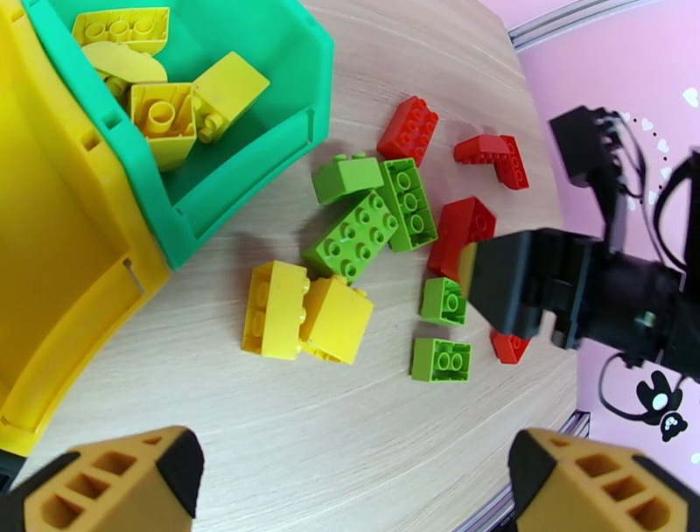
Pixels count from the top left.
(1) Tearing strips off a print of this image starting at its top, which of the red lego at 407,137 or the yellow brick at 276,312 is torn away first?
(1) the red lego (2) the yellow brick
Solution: (1)
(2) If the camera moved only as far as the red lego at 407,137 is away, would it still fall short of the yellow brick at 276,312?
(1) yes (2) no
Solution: (2)
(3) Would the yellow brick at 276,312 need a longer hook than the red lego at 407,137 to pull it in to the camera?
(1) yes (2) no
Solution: (2)
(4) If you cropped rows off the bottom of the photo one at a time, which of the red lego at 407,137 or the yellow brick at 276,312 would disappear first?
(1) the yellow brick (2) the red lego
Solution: (1)
